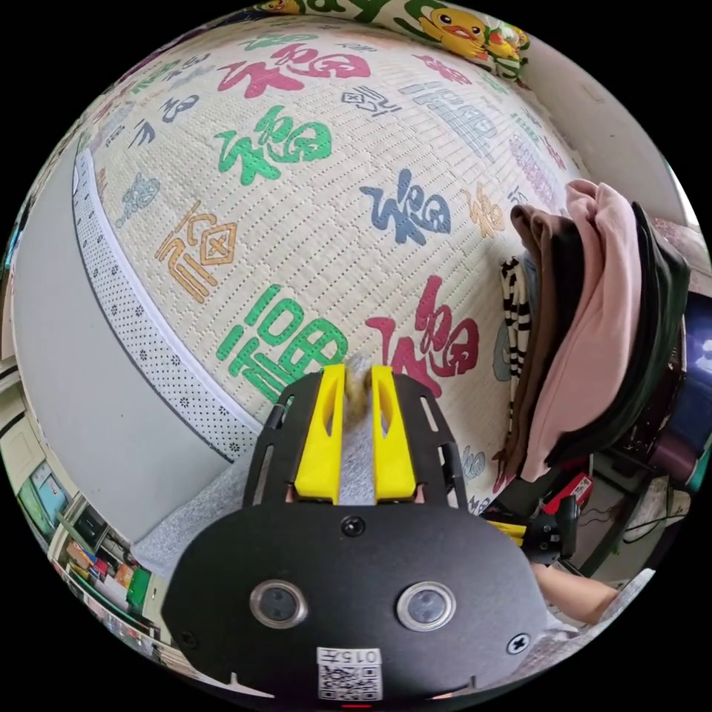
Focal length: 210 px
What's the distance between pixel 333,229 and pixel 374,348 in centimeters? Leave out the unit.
10.6
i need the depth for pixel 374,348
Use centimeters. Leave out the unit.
17.7
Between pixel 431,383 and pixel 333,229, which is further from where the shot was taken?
pixel 431,383
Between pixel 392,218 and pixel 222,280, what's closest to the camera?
pixel 222,280
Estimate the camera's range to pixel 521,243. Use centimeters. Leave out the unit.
19.6
